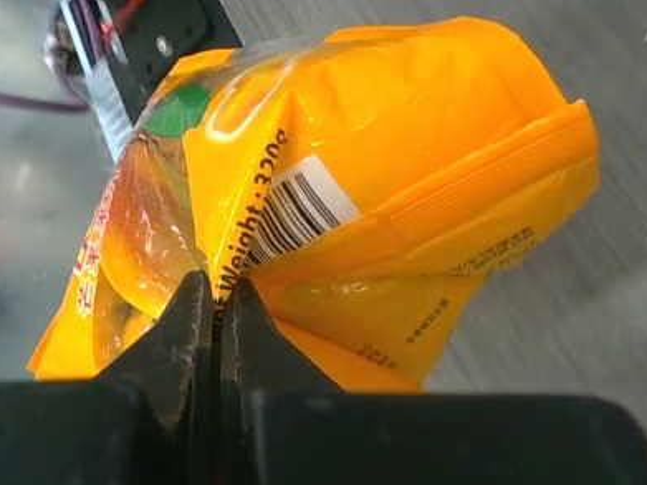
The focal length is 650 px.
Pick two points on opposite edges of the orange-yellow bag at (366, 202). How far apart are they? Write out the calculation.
Physical size ~ 11.8 cm
Endpoints: (104, 192), (572, 210)
Size in pixels = sqrt((572 - 104)**2 + (210 - 192)**2) = 468 px
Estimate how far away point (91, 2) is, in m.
0.521
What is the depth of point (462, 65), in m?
0.130
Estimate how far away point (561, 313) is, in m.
0.290
